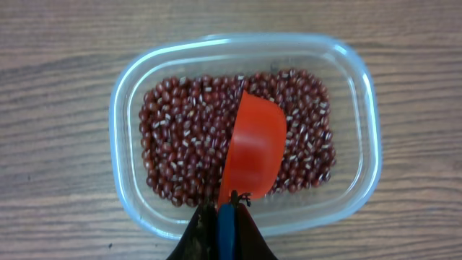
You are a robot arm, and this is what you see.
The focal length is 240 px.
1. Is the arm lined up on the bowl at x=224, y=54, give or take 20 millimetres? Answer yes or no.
No.
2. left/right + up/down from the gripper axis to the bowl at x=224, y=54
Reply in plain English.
Go 3 millimetres to the left and 53 millimetres up.
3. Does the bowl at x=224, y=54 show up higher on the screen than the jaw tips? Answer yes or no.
Yes.
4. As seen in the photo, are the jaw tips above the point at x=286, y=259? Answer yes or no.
Yes.
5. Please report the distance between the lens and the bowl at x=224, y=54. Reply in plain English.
143 millimetres from the camera.
